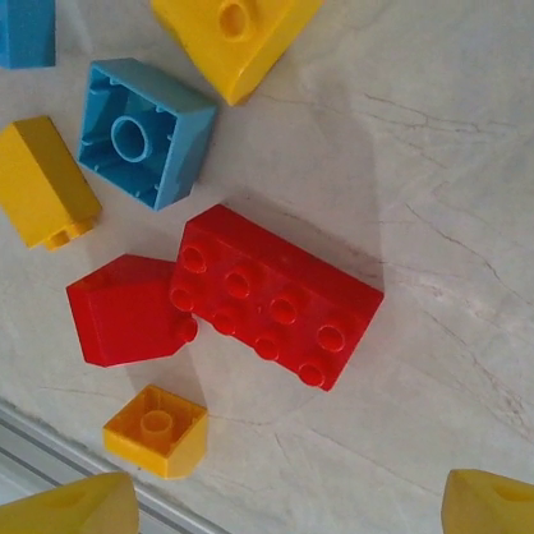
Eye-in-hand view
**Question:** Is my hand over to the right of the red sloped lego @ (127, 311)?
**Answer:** yes

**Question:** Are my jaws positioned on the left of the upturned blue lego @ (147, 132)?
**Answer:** no

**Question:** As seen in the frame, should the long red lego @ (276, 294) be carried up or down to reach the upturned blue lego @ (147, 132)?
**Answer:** up

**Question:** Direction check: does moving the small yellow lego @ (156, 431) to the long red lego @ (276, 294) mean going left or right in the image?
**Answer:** right

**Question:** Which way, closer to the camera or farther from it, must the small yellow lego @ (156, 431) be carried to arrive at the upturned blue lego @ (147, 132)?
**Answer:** closer

